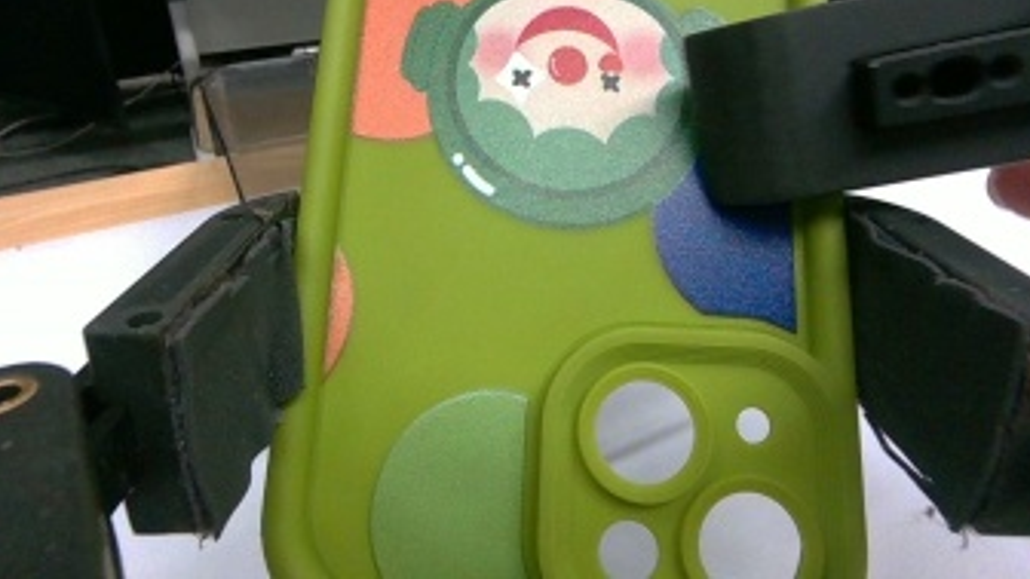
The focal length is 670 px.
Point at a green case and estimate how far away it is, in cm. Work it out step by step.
Location: (574, 412)
Edges: (301, 211), (838, 211)
Size in the image = 838 − 301 = 537 px
Real size ≈ 6.8 cm
Depth = focal length × real size ÷ size in the image = 670 × 6.8 ÷ 537 = 8.5 cm
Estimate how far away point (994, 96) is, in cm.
7.8
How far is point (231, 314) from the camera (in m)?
0.069
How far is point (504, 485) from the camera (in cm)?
7.8
